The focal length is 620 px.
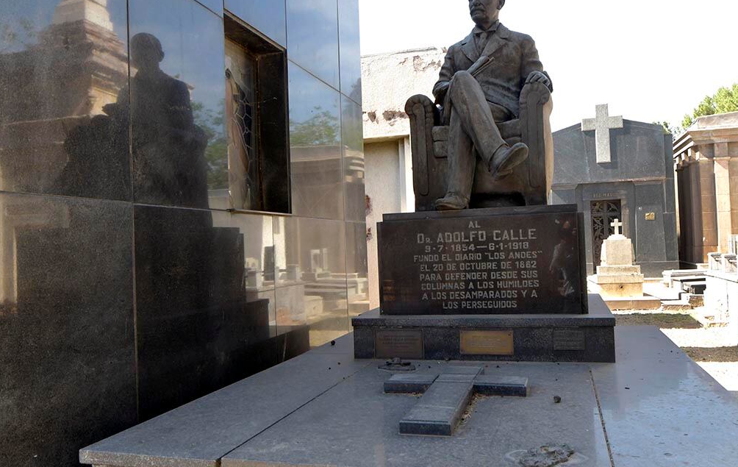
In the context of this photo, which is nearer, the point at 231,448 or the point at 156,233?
the point at 231,448

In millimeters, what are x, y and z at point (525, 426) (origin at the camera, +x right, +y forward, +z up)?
(730, 2881, -903)

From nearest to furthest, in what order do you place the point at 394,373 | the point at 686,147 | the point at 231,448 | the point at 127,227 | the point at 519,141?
the point at 231,448
the point at 127,227
the point at 394,373
the point at 519,141
the point at 686,147

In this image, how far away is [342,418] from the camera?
10.3ft

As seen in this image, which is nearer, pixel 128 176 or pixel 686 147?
pixel 128 176

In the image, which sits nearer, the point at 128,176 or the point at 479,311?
the point at 128,176

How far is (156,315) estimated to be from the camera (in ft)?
12.2

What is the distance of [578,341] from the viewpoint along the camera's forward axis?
426cm

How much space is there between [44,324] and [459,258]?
2.88 m

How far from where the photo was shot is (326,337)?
20.9 feet

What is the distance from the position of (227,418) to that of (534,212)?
2677 mm

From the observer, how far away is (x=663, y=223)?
21.3 metres

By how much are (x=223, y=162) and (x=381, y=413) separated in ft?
7.46

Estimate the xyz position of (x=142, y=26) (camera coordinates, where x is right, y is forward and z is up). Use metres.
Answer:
(-1.36, 3.73, 1.25)

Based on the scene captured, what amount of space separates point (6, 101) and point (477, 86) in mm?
3422

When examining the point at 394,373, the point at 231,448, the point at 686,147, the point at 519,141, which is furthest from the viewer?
the point at 686,147

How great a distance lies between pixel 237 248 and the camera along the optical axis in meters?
4.71

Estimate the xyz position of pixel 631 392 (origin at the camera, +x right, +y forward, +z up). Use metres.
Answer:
(1.47, 3.43, -0.89)

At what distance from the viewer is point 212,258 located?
14.2 ft

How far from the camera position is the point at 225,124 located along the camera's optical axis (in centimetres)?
459

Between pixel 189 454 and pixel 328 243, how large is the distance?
12.9 ft

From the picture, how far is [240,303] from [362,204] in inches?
121

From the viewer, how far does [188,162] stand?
162 inches
